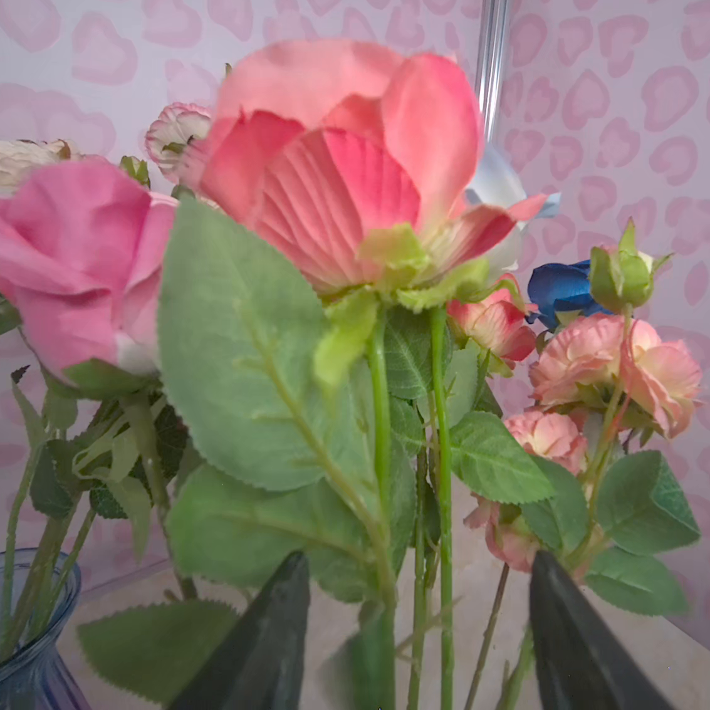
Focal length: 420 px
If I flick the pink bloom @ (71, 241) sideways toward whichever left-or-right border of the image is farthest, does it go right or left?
right

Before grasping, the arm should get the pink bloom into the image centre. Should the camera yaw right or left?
left

